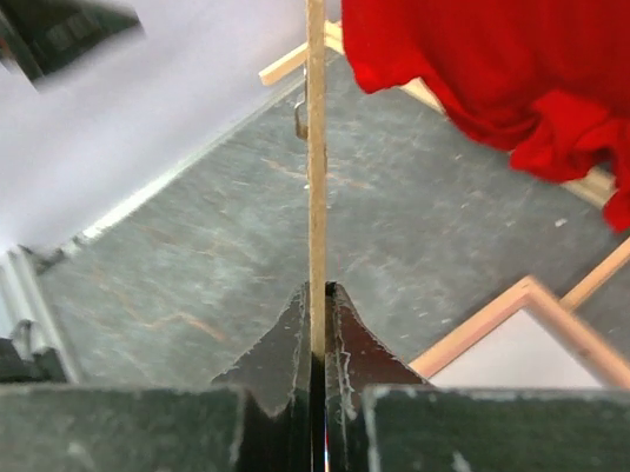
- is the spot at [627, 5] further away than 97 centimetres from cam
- No
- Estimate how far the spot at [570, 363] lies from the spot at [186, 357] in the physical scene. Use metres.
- Approx. 0.425 metres
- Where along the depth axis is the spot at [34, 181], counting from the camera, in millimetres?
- Approx. 763 millimetres
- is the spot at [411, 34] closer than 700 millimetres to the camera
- Yes
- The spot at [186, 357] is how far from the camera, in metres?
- Approx. 0.617 metres
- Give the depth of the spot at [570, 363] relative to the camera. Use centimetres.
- Approx. 49.5 centimetres
